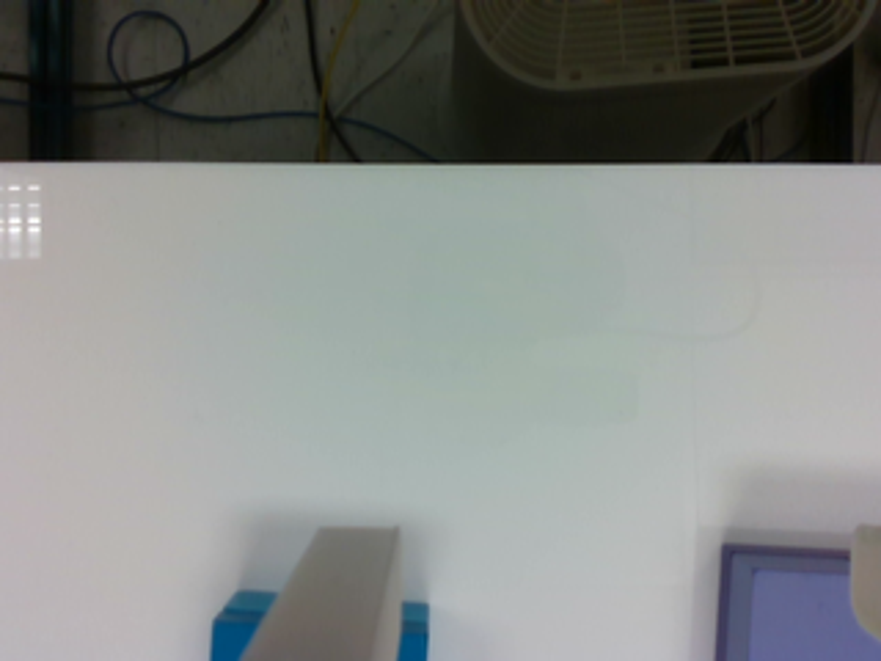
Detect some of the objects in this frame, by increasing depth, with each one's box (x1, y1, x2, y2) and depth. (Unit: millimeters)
1. blue box: [212, 589, 429, 661], 267 mm
2. beige plastic bin: [452, 0, 875, 162], 779 mm
3. black cable: [0, 0, 270, 94], 1158 mm
4. black cable: [303, 0, 361, 162], 1166 mm

